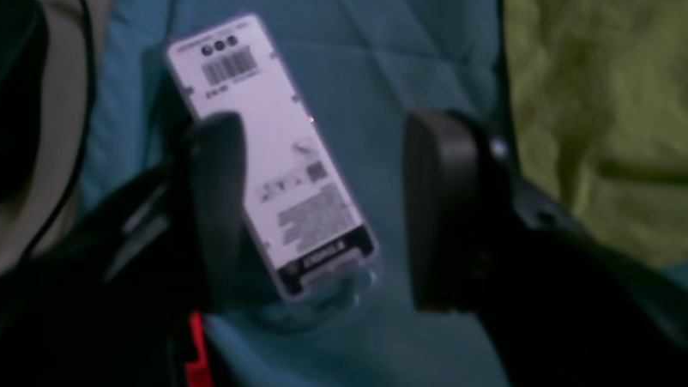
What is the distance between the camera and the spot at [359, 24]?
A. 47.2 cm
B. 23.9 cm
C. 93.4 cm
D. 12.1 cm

B. 23.9 cm

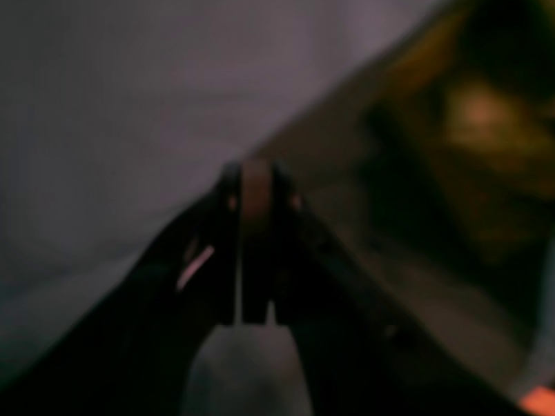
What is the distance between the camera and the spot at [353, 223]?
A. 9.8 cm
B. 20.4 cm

B. 20.4 cm

